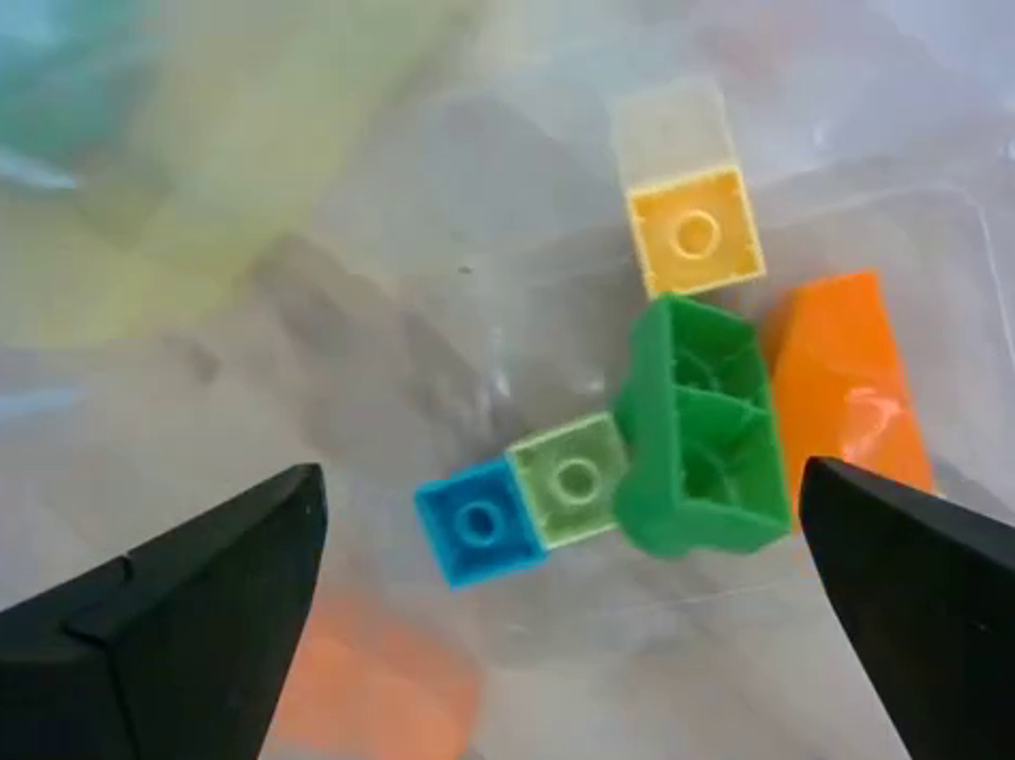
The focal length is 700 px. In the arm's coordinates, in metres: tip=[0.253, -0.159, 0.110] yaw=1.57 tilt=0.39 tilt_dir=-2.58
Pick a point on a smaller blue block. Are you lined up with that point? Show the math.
Smaller blue block: at (478, 525)
Where the gripper would land: (620, 438)
Error right in the picture: about -0.042 m
Error up in the picture: about -0.027 m
Picture right, in the arm's axes = (cos(yaw), sin(yaw)) = (cos(1.57), sin(1.57)) = (0.001, 1.000)
Picture up, in the arm's axes = (-sin(yaw), cos(yaw)) = (-1.000, 0.001)
Move = error right * picture right + error up * picture up = -0.042 * (0.001, 1.000) + (-0.027) * (-1.000, 0.001) = (0.027, -0.042) m
Target = tip + move = (0.253, -0.159) + (0.027, -0.042) = (0.280, -0.201) m
Distance to move = sqrt(0.027^2 + (-0.042)^2) = 0.050 m
Lined up (within 0.02 m)? 0.050 >= 0.02, so no
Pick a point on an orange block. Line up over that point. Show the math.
Orange block: at (840, 392)
Where the gripper would land: (620, 438)
Error right in the picture: about 0.057 m
Error up in the picture: about 0.014 m
Picture right, in the arm's axes = (cos(yaw), sin(yaw)) = (cos(1.57), sin(1.57)) = (0.001, 1.000)
Picture up, in the arm's axes = (-sin(yaw), cos(yaw)) = (-1.000, 0.001)
Move = error right * picture right + error up * picture up = 0.057 * (0.001, 1.000) + 0.014 * (-1.000, 0.001) = (-0.014, 0.057) m
Target = tip + move = (0.253, -0.159) + (-0.014, 0.057) = (0.239, -0.102) m
Distance to move = sqrt((-0.014)^2 + 0.057^2) = 0.059 m
Lined up before moving (within 0.02 m)? 0.059 >= 0.02, so no
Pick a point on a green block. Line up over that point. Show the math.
Green block: at (720, 461)
Where the gripper would land: (620, 438)
Error right in the picture: about 0.027 m
Error up in the picture: about -0.003 m
Picture right, in the arm's axes = (cos(yaw), sin(yaw)) = (cos(1.57), sin(1.57)) = (0.001, 1.000)
Picture up, in the arm's axes = (-sin(yaw), cos(yaw)) = (-1.000, 0.001)
Move = error right * picture right + error up * picture up = 0.027 * (0.001, 1.000) + (-0.003) * (-1.000, 0.001) = (0.003, 0.027) m
Target = tip + move = (0.253, -0.159) + (0.003, 0.027) = (0.256, -0.132) m
Distance to move = sqrt(0.003^2 + 0.027^2) = 0.027 m
Lined up before moving (within 0.02 m)? 0.027 >= 0.02, so no
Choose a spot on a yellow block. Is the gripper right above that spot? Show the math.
Yellow block: at (697, 236)
Where the gripper would land: (620, 438)
Error right in the picture: about 0.021 m
Error up in the picture: about 0.057 m
Picture right, in the arm's axes = (cos(yaw), sin(yaw)) = (cos(1.57), sin(1.57)) = (0.001, 1.000)
Picture up, in the arm's axes = (-sin(yaw), cos(yaw)) = (-1.000, 0.001)
Move = error right * picture right + error up * picture up = 0.021 * (0.001, 1.000) + 0.057 * (-1.000, 0.001) = (-0.057, 0.021) m
Target = tip + move = (0.253, -0.159) + (-0.057, 0.021) = (0.196, -0.138) m
Distance to move = sqrt((-0.057)^2 + 0.021^2) = 0.061 m
Lined up (within 0.02 m)? 0.061 >= 0.02, so no
